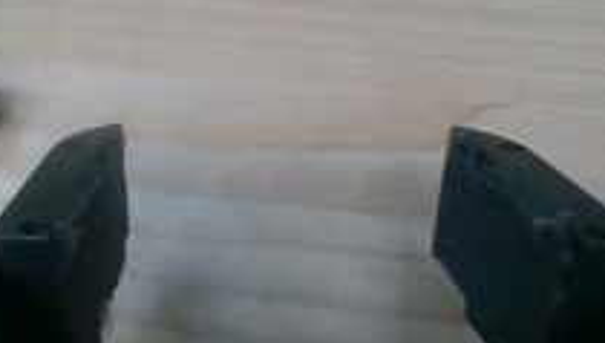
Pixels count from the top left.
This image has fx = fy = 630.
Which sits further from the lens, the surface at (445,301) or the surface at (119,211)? surface at (445,301)
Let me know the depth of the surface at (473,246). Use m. 0.088
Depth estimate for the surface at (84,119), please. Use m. 0.135
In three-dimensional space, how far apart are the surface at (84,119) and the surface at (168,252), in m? 0.039
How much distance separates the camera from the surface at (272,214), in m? 0.123
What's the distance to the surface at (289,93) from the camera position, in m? 0.138
